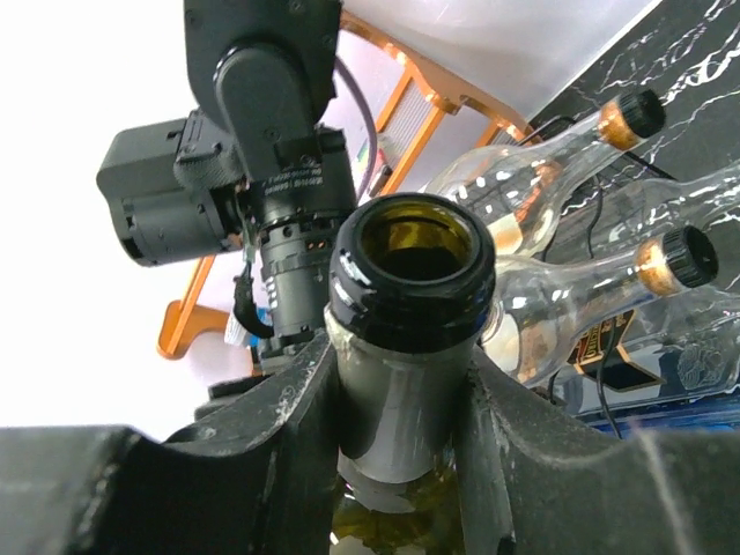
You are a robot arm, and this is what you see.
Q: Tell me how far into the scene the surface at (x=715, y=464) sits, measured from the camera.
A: About 3.1 cm.
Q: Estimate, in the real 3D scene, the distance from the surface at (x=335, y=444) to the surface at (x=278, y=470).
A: About 5.2 cm.
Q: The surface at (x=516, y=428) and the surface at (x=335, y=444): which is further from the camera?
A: The surface at (x=335, y=444).
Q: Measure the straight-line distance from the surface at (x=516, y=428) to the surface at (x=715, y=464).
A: About 4.6 cm.
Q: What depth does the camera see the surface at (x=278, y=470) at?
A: About 6.8 cm.
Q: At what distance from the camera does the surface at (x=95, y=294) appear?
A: About 73.4 cm.
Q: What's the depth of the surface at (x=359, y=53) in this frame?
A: About 58.6 cm.
